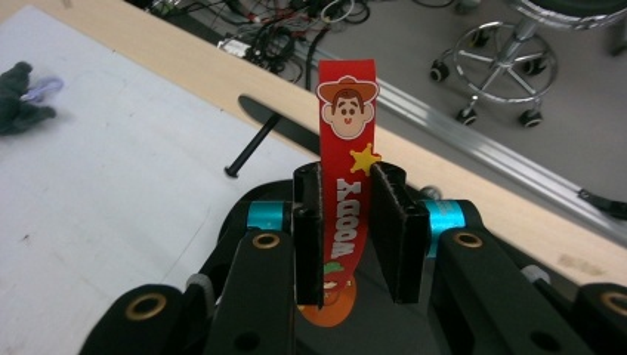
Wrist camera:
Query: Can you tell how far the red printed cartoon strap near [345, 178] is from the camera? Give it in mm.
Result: 113 mm
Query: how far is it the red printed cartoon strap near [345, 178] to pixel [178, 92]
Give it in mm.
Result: 378 mm
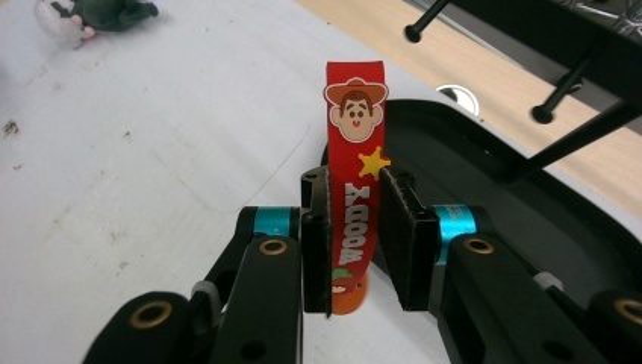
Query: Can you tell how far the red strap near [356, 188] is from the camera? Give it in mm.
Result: 114 mm
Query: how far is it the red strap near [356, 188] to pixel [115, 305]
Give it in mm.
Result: 321 mm
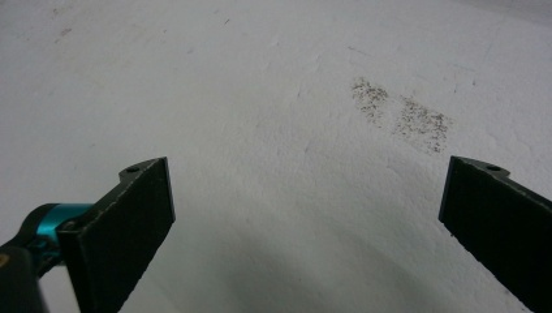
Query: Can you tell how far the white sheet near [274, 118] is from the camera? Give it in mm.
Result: 148 mm
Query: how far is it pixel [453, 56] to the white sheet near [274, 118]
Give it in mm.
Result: 101 mm
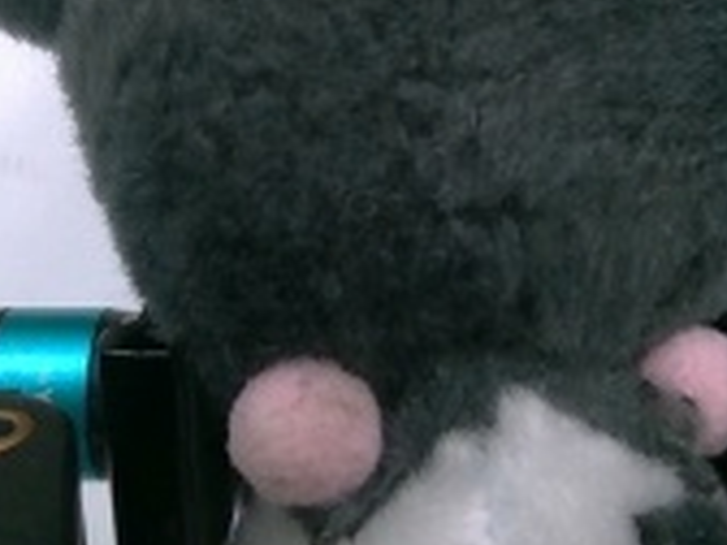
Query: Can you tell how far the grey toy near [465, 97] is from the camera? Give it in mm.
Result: 62 mm
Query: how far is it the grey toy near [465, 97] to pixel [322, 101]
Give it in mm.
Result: 10 mm
